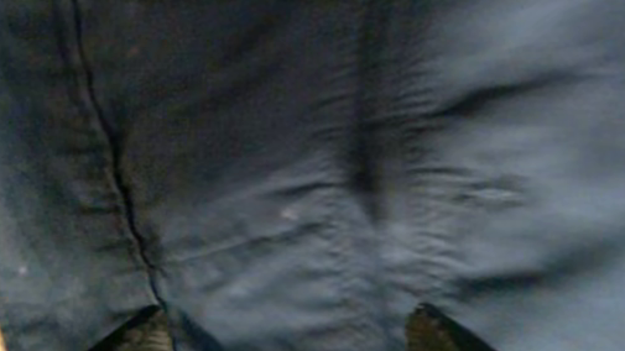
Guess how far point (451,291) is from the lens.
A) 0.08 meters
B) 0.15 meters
B
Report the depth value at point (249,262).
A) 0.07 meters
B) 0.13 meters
B
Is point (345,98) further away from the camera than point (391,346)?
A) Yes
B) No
B
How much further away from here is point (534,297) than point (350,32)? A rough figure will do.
0.05 meters
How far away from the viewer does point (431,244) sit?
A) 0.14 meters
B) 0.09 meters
A
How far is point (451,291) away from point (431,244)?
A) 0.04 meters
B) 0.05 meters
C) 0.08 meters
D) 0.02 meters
D
